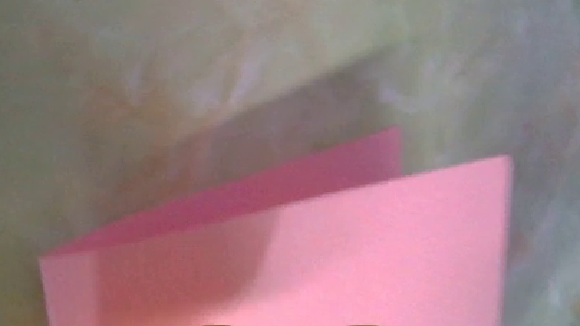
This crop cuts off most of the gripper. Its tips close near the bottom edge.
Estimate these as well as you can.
[request] Where does the pink paper located at (402, 254) sit laterally compared with the fingertips?
[reply] right by 3.2 cm
[request] How far must the jaws travel forward to reach the level of the pink paper located at (402, 254)?
[reply] 5.8 cm
